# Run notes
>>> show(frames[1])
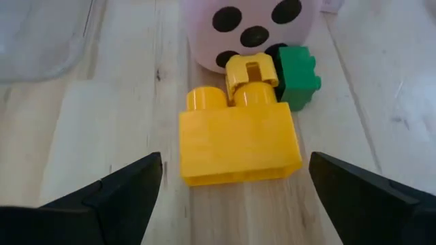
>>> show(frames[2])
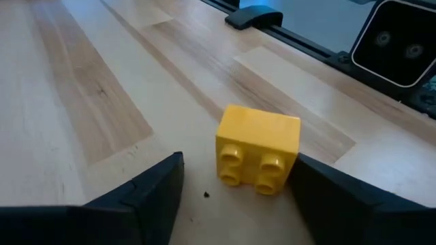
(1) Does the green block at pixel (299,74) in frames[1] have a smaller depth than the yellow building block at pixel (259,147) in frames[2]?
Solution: No
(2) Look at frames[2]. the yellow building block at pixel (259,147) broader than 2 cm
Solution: Yes
